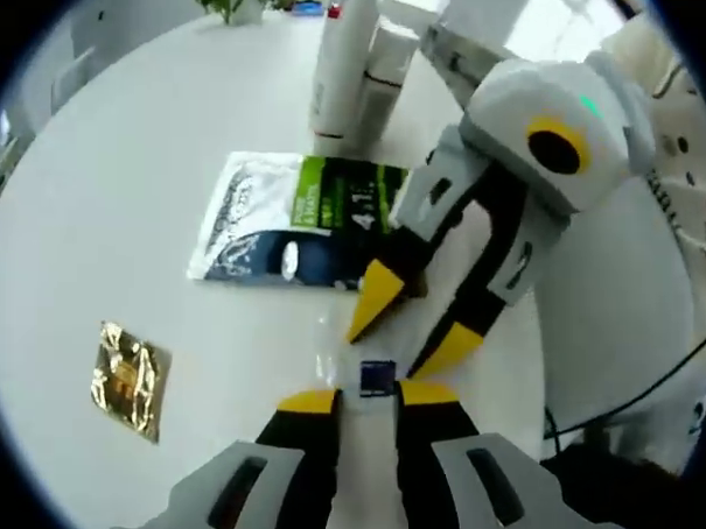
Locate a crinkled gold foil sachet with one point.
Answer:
(130, 379)

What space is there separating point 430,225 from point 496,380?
0.421ft

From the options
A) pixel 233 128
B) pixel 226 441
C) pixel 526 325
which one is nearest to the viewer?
pixel 226 441

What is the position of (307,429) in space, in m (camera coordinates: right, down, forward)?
(-0.017, 0.061, 0.076)

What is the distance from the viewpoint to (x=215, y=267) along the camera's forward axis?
0.14 m

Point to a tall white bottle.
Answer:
(343,62)

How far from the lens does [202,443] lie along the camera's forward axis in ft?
0.30

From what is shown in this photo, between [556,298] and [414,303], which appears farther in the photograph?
[556,298]

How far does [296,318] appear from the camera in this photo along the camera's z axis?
0.14m

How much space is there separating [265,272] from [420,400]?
0.11 m

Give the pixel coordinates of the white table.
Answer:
(119, 199)

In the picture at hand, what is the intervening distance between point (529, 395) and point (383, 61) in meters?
0.28

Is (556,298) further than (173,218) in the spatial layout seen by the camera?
Yes

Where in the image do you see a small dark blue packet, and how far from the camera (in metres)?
(376,379), 0.132 metres

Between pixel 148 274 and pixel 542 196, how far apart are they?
24.2 centimetres

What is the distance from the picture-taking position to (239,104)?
0.22 metres

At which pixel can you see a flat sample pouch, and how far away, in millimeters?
[296,221], 164 millimeters

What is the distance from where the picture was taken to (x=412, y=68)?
1.315 feet

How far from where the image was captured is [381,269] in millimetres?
122

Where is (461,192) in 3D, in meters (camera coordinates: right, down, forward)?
(0.054, -0.036, 0.112)

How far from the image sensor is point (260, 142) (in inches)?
7.77

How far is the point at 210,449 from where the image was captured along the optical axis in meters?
0.09
